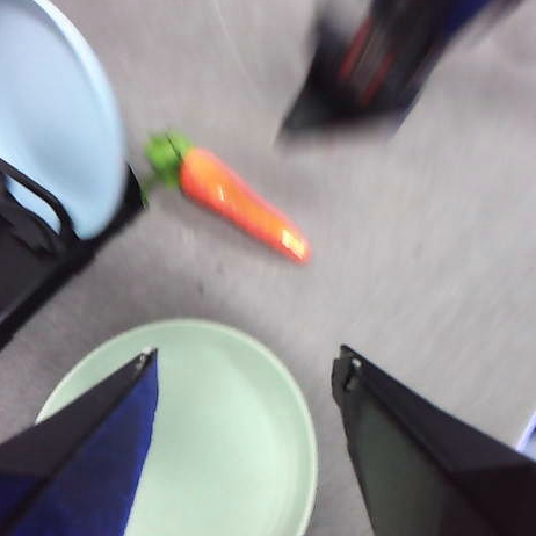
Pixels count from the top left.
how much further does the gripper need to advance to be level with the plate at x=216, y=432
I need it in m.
approx. 0.204 metres

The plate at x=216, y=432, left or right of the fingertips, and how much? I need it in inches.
0.9 inches to the left

